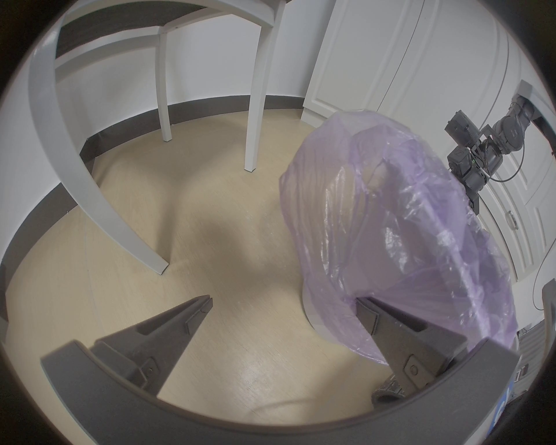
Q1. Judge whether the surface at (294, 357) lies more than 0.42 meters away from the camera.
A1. No

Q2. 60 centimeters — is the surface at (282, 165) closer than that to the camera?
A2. Yes

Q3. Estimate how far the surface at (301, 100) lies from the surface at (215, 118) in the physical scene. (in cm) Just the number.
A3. 71.2

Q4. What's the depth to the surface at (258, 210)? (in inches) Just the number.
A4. 13.5

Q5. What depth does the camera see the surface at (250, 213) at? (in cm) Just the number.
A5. 33.4

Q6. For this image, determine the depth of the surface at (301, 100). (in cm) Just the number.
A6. 92.5

